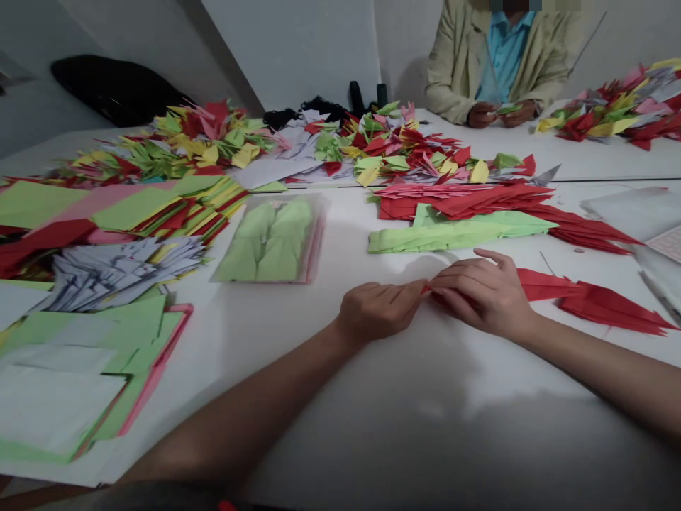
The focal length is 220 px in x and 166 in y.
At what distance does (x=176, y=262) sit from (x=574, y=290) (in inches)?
24.41

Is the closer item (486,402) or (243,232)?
(486,402)

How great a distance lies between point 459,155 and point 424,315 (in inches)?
17.93

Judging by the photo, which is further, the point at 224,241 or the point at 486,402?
the point at 224,241

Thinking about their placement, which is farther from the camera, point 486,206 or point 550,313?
point 486,206

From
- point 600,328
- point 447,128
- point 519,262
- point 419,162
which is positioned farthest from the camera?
point 447,128

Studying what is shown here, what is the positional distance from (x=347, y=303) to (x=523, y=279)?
24.5 cm

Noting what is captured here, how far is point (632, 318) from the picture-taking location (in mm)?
200

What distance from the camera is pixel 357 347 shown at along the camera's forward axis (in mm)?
255

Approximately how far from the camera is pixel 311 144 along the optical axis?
0.616 m

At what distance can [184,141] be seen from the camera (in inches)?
23.08

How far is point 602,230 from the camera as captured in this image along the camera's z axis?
27.1cm

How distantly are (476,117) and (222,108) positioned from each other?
0.683 metres

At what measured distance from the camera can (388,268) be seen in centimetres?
35.6

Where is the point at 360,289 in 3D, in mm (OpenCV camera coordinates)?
(24, 50, 248)

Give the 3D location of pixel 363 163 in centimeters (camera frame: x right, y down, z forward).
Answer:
(5.2, -26.5, 48.5)

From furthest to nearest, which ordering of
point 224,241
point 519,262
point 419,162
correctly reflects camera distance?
point 224,241 → point 419,162 → point 519,262

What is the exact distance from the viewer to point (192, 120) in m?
0.612

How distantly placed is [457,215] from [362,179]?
0.268 m

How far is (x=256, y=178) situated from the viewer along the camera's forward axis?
1.945 ft

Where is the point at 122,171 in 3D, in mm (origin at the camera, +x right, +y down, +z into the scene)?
(-558, -294, 729)

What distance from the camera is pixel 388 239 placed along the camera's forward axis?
1.223 feet

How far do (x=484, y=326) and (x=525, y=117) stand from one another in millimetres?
744
